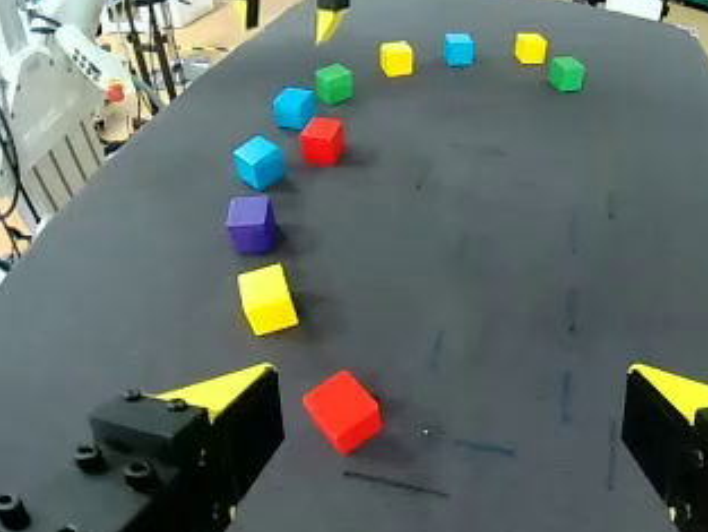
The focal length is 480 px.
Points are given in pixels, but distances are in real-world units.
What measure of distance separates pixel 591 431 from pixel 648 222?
197 millimetres

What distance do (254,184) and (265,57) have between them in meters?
0.273

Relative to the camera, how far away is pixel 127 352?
12.36 inches

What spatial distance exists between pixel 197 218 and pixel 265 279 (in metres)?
0.128

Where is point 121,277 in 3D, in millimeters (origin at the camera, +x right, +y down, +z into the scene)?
(-193, 14, 360)

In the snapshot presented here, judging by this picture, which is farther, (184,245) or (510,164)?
(510,164)

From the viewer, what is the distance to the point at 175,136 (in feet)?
1.580

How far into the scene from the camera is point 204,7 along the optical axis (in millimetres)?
2800

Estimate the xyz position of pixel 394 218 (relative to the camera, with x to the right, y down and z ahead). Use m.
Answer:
(0.032, -0.037, 0.372)

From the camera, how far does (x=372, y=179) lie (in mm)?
406

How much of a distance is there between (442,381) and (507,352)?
1.82 inches

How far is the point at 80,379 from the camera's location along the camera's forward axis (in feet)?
0.987

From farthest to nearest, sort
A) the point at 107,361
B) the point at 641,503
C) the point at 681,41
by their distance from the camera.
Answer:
the point at 681,41 > the point at 107,361 > the point at 641,503

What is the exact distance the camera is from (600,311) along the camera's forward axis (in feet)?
0.969

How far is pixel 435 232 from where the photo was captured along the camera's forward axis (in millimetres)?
360

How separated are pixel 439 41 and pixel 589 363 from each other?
47.7 cm

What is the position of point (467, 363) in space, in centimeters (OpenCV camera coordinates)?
(6.7, 6.1, 28.6)

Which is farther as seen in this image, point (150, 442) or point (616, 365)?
point (616, 365)

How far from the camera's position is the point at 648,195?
36.0 cm

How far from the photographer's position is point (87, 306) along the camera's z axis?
1.124ft

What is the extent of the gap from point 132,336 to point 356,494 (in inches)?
7.59

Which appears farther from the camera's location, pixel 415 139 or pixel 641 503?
pixel 415 139

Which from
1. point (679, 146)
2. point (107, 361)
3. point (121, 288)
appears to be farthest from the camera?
point (679, 146)
